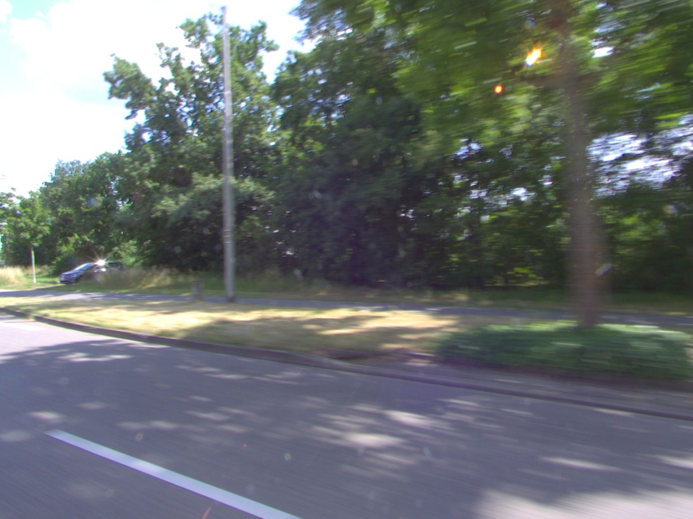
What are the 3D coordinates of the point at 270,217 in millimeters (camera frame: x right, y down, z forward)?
(-4215, -2227, 24544)

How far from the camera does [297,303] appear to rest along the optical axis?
14922 millimetres

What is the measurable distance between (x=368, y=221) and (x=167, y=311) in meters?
9.26

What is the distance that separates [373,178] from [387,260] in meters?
3.28

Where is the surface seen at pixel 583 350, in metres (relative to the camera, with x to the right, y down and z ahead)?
(3.16, 1.18, 5.69)

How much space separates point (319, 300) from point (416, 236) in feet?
17.7

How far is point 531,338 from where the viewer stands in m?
6.20

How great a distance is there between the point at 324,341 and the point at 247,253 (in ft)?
66.6

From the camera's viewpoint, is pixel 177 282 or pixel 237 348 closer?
pixel 237 348

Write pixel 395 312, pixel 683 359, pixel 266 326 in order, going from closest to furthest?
pixel 683 359 < pixel 266 326 < pixel 395 312

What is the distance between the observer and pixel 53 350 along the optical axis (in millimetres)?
8523

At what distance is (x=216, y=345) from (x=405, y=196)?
11449 mm

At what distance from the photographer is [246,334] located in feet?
28.5

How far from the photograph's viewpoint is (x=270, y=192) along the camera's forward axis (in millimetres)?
25229

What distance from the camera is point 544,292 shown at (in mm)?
16373

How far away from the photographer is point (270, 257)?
26303mm

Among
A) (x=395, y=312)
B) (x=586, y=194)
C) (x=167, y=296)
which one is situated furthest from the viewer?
(x=167, y=296)

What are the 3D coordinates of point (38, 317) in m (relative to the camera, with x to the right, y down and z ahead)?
(-9.44, 1.72, 13.81)

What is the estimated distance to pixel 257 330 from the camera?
29.9 ft

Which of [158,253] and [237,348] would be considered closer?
[237,348]

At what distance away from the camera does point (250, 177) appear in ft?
97.9

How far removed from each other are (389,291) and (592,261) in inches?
420

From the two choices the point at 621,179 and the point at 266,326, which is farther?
the point at 621,179
